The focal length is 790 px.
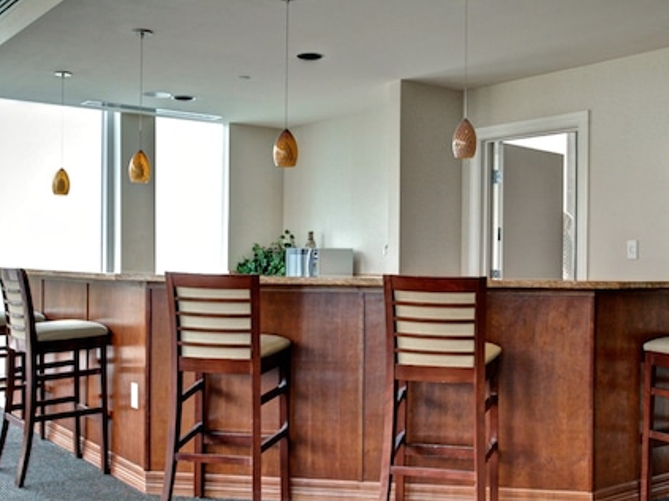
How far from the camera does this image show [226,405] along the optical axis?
3.59 meters

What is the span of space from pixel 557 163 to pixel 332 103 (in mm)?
1903

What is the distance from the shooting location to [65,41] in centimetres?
478

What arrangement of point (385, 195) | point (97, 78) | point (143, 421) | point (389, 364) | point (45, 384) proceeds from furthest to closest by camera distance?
point (385, 195), point (97, 78), point (45, 384), point (143, 421), point (389, 364)

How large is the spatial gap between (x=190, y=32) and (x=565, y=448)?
301cm

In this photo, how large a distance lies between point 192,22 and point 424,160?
212 cm

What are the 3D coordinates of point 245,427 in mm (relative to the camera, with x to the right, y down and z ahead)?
(-401, 803, 3568)

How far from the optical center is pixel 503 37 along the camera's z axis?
15.0ft

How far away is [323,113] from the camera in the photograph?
7015mm

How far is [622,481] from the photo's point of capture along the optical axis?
3479 millimetres

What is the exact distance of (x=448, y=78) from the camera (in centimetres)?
562

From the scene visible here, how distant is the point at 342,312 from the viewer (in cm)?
352

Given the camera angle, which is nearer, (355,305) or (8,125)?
(355,305)

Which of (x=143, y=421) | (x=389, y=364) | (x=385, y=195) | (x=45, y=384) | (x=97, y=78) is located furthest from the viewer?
(x=385, y=195)

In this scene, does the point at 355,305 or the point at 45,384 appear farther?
the point at 45,384

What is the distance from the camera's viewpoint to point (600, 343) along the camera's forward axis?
340 centimetres

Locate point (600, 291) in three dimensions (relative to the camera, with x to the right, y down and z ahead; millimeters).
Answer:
(1148, 178, 3384)

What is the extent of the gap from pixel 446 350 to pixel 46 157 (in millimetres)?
4926

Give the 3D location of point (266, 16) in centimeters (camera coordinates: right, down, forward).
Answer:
(-36, -124, 424)

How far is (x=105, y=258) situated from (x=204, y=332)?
4.13 metres

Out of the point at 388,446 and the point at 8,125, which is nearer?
the point at 388,446

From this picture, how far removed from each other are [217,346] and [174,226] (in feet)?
14.3

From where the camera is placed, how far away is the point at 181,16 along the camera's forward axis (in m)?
4.25
